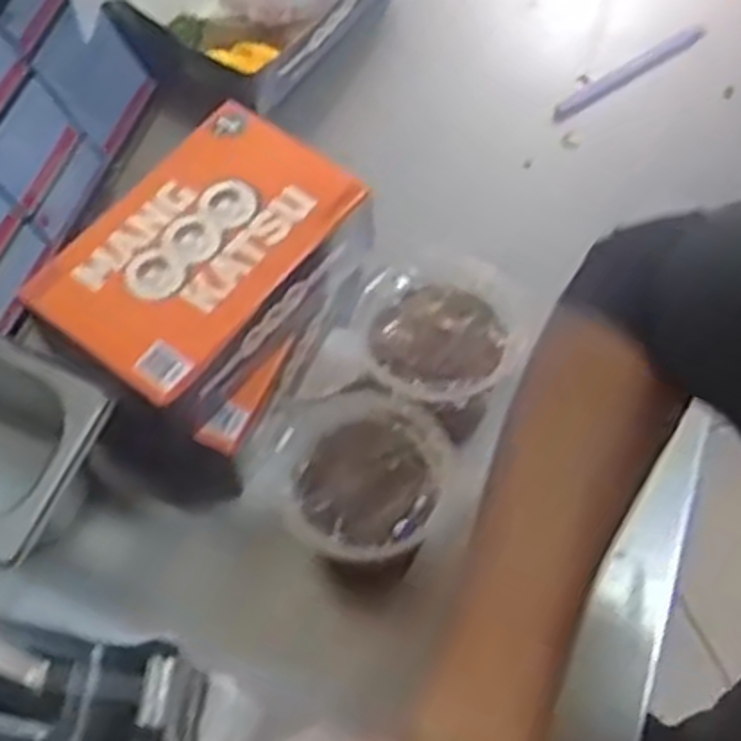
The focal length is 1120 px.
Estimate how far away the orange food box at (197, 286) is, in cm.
62.7
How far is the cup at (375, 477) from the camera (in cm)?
56.4
